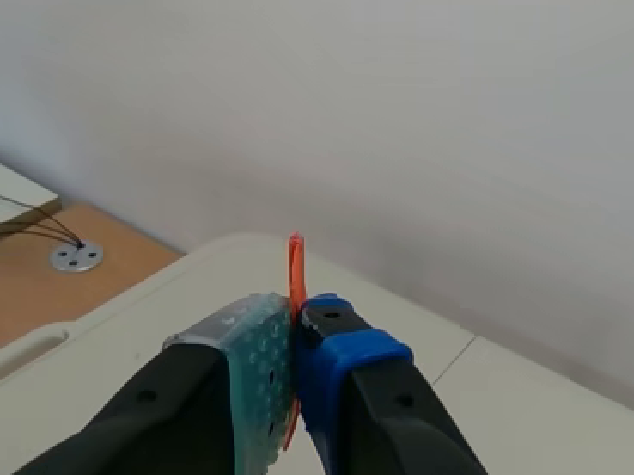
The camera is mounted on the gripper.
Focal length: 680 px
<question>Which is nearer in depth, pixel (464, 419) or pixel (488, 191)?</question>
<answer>pixel (464, 419)</answer>
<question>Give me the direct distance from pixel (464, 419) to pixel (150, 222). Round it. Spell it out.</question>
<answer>sixty-eight centimetres</answer>
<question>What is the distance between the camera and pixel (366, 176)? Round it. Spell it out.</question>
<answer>seventy-four centimetres</answer>
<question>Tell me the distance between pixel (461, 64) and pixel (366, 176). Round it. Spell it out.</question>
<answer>seventeen centimetres</answer>
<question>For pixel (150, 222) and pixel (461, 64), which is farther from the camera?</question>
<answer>pixel (150, 222)</answer>
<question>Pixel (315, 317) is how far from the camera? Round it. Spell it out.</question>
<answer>twelve centimetres</answer>
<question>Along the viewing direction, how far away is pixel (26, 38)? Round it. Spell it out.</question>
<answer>one hundred two centimetres</answer>
